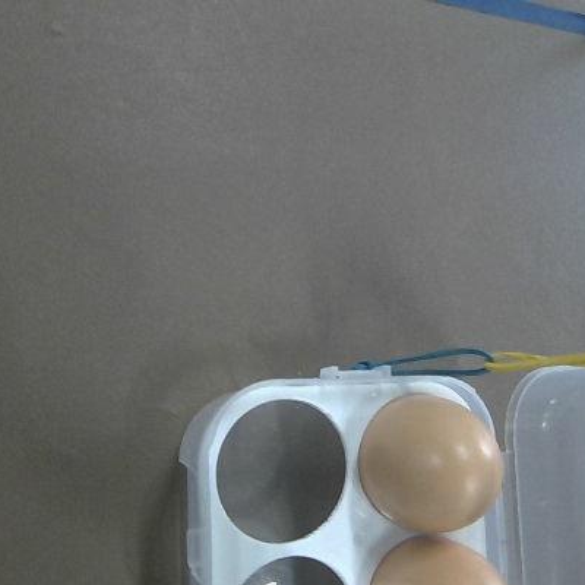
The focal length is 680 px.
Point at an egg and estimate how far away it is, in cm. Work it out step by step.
Position in the image: (429, 461)
Endpoints: (359, 463), (502, 463)
Apparent size = 502 - 359 = 143 px
Physical size ~ 4.4 cm
Distance = focal length * physical size / apparent size = 680 * 4.4 / 143 = 20.9 cm
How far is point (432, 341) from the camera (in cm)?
26.9
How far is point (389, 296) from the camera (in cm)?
26.3
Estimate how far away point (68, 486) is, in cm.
20.5
